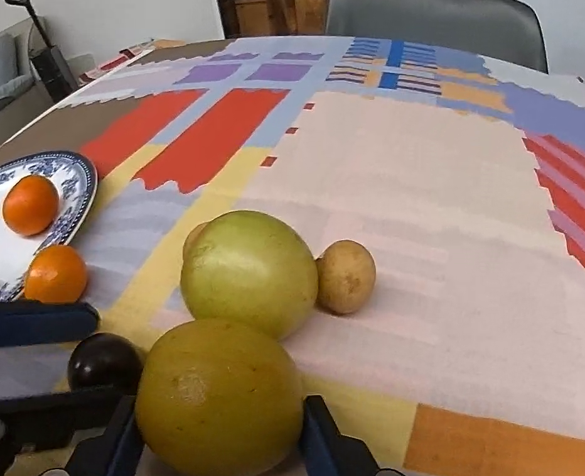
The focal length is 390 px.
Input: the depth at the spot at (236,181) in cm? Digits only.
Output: 23.6
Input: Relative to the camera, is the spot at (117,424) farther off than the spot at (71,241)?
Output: No
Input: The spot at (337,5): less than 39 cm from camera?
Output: No
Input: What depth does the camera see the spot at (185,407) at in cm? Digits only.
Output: 8.5
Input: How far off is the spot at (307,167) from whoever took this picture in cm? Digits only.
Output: 24.3
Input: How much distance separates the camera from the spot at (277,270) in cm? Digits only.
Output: 12.1
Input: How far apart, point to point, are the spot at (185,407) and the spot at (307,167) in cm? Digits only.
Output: 18.2
